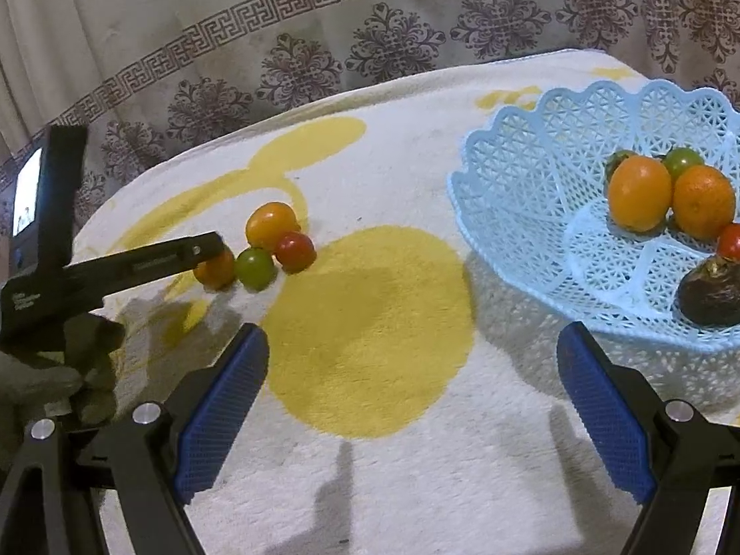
Tap the green fruit at (256, 270) on its side farthest from the small red tomato at (737, 243). Does it scoot right or left as the camera sees it? Return JSON. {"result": "right"}
If the camera moved only as far as the dark fruit at (719, 292) is away, would it still fall short of the green fruit at (256, 270)? Return JSON. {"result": "yes"}
Should a gripper that must stay clear of the green fruit at (256, 270) avoid moving right from the dark fruit at (719, 292), as seen by the camera? Return JSON. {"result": "no"}
